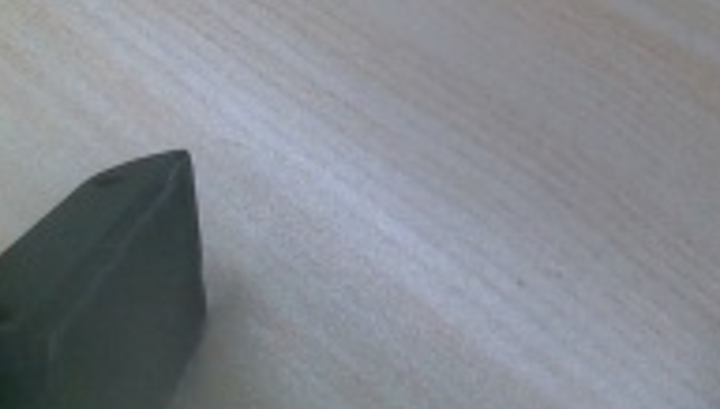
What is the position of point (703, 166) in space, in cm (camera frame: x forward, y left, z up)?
(10.7, -4.7, 0.5)

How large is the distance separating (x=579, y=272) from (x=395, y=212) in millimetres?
25

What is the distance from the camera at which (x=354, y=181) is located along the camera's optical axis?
0.366ft

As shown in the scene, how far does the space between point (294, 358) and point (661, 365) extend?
0.045 m

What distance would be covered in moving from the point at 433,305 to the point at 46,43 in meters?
0.071

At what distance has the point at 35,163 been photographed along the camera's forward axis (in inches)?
4.64

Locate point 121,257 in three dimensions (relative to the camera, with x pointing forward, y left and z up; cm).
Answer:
(7.5, 2.1, -0.5)

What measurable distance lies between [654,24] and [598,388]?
2.18 inches

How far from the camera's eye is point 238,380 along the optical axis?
0.335ft

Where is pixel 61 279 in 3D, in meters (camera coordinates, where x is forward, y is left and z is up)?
(0.070, 0.024, -0.006)

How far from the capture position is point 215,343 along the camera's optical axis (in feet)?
0.344

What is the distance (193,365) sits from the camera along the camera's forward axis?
105 mm

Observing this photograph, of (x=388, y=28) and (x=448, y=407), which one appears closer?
(x=448, y=407)

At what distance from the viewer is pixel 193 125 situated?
0.387ft

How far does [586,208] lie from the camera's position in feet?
0.350

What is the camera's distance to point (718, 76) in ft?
0.370

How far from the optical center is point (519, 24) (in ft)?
0.392

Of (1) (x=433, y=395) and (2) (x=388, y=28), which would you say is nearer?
(1) (x=433, y=395)

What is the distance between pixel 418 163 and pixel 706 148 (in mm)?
40

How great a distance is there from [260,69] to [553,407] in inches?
2.46
